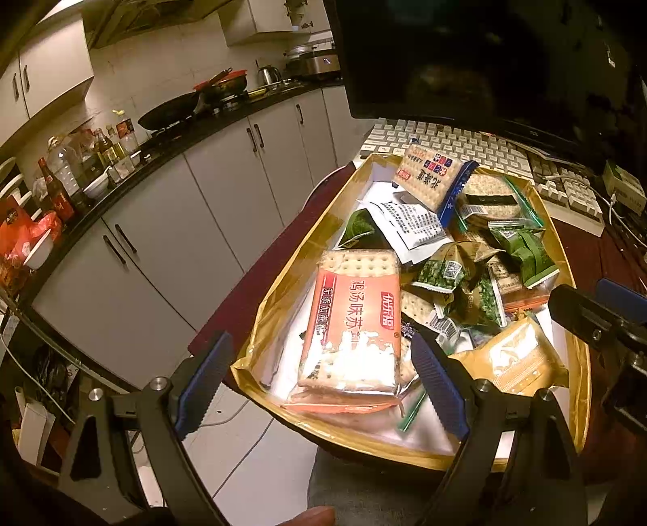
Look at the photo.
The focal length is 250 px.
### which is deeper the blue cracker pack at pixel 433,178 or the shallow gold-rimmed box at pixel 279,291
The blue cracker pack

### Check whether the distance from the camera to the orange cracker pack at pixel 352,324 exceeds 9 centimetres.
Yes

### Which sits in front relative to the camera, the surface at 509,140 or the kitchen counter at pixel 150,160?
The surface at 509,140

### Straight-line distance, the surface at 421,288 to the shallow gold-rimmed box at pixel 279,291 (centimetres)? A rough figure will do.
About 10 centimetres

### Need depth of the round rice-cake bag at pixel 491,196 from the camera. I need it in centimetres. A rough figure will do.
About 19 centimetres

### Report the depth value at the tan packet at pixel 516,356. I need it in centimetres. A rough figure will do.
About 9 centimetres

